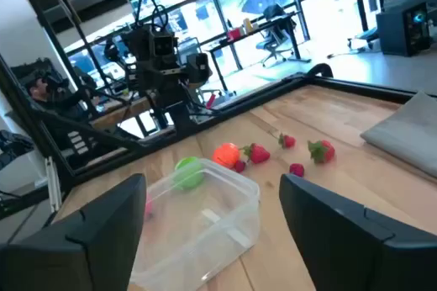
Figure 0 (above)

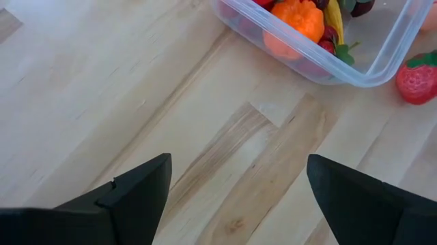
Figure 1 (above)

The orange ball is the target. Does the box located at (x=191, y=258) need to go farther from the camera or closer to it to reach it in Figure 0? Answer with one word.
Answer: farther
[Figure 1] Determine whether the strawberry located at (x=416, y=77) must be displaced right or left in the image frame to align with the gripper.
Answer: left
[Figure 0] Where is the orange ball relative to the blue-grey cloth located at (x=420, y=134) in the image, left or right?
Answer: left
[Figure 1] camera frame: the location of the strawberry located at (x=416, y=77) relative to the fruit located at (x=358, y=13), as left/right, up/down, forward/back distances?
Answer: 4.8 cm right, then 6.9 cm down, then 1.3 cm back
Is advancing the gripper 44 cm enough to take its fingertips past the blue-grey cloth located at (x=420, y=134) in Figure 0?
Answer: yes
